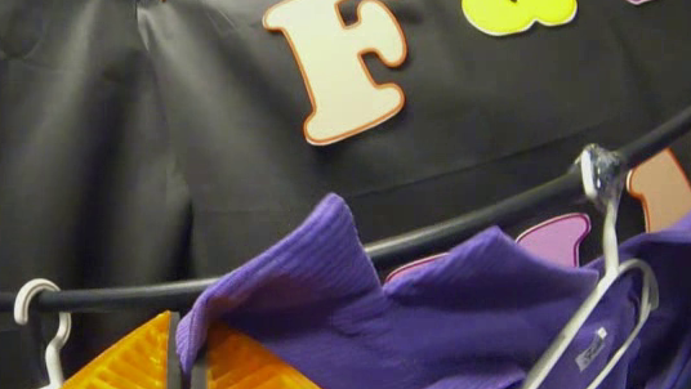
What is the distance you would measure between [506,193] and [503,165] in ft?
0.148

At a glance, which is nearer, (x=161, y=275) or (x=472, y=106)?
(x=161, y=275)

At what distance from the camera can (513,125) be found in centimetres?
58.3

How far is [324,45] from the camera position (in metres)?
0.641

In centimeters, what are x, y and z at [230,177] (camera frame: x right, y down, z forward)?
(-17.4, -2.9, 60.8)

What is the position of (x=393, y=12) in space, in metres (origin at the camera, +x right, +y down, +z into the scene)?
(0.102, -0.334, 0.636)

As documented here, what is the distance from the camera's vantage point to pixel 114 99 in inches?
20.04

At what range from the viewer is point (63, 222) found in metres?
0.372

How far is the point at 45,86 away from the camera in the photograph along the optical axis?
1.278 ft

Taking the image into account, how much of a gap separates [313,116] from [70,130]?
362 millimetres

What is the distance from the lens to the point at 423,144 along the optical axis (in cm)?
60.2

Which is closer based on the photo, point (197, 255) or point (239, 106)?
point (197, 255)

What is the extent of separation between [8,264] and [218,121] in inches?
16.87

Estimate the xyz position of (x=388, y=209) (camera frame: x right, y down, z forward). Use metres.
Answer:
(0.063, 0.025, 0.597)

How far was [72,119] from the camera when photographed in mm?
422

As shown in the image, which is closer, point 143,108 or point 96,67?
point 96,67

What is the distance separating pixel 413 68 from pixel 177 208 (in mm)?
429

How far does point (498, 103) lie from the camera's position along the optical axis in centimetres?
59.2

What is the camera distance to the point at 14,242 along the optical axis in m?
0.303

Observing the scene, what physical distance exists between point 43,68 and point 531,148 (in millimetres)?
694

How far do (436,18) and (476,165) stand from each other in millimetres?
279
